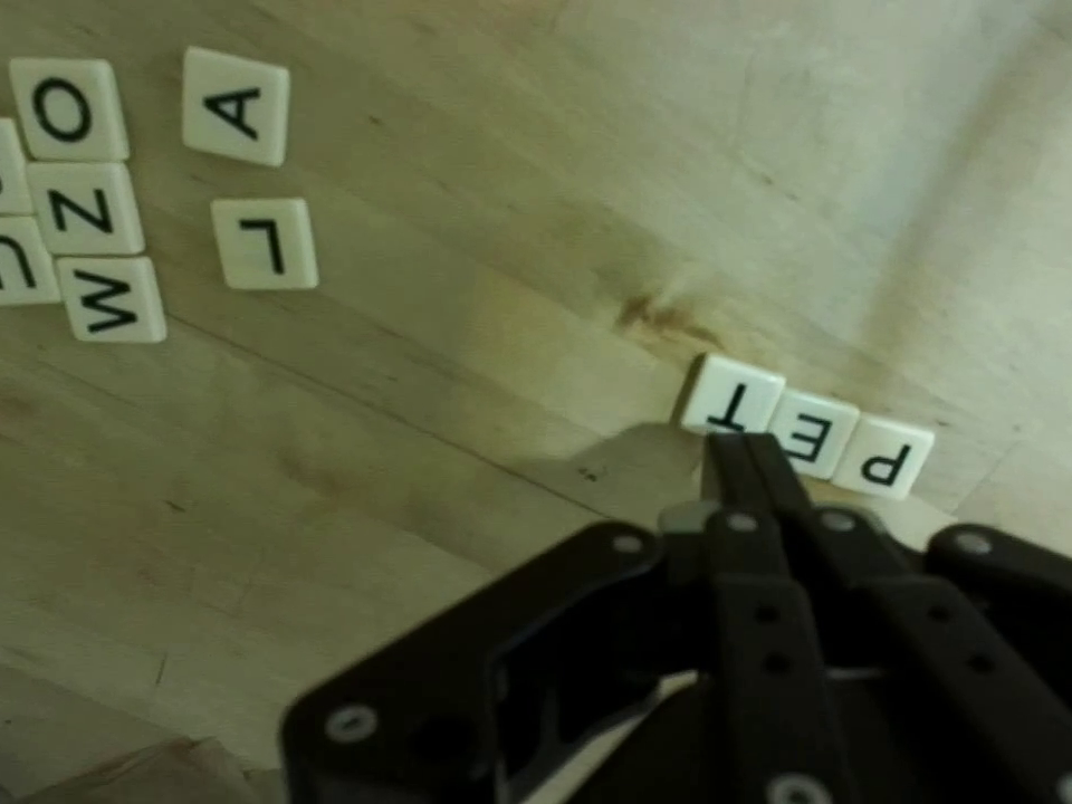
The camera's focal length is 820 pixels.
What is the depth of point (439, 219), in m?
0.169
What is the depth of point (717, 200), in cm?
16.7
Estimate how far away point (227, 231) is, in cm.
16.8
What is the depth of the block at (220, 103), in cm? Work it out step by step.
Real span: about 1.9 cm
Edge pixels: (183, 95), (287, 119)
Span in pixels = sqrt((287 - 183)^2 + (119 - 95)^2) = 107 px
Depth = focal length * real span / span in pixels = 820 * 1.9 / 107 = 14.6 cm
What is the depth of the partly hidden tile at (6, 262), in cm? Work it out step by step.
Real span: about 1.8 cm
Edge pixels: (3, 217), (9, 305)
Span in pixels = sqrt((9 - 3)^2 + (305 - 217)^2) = 88 px
Depth = focal length * real span / span in pixels = 820 * 1.8 / 88 = 16.8 cm
